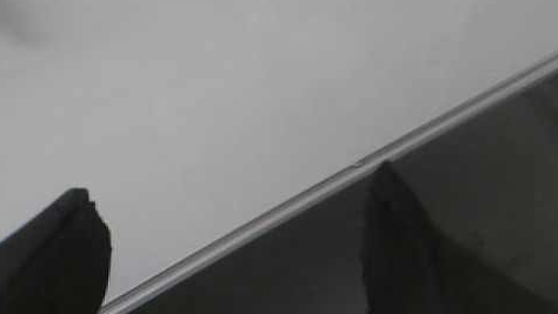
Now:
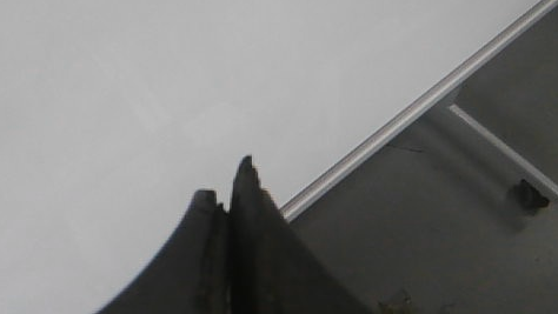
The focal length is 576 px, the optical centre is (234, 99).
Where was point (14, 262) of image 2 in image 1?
[129, 154]
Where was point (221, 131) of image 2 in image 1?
[353, 50]
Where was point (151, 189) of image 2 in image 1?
[270, 102]
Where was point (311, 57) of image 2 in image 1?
out of view
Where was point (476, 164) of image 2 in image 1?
out of view
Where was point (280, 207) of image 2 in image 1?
[397, 140]
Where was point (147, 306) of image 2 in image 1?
on the gripper
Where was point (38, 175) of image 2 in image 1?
[162, 71]
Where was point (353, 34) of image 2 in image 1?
out of view
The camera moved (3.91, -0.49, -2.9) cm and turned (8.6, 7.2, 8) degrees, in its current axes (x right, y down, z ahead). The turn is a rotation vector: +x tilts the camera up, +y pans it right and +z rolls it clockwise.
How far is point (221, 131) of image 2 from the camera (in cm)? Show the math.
Match in image 1: (353, 50)
Lens distortion: small
Without the rotation = (353, 50) rotated by (-8.6, -7.2, -8) degrees = (277, 126)
Shift in x = 277 - 221 = 56 px
Pixels from centre = 277 - 234 = 43 px
Depth = (focal length * move right - pixels from centre * move ahead) / shift = (576 * 3.91 - 43 * (-2.9)) / 56 = (2252.16 - (-124.7)) / 56 = 2376.86 / 56 = 42.4 cm
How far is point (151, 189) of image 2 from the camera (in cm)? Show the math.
Match in image 1: (270, 102)
Lens distortion: small
Without the rotation = (270, 102) rotated by (-8.6, -7.2, -8) degrees = (204, 189)
Shift in x = 204 - 151 = 53 px
Pixels from centre = 204 - 234 = -30 px
Depth = (focal length * move right - pixels from centre * move ahead) / shift = (576 * 3.91 - (-30) * (-2.9)) / 53 = (2252.16 - 87) / 53 = 2165.16 / 53 = 40.9 cm
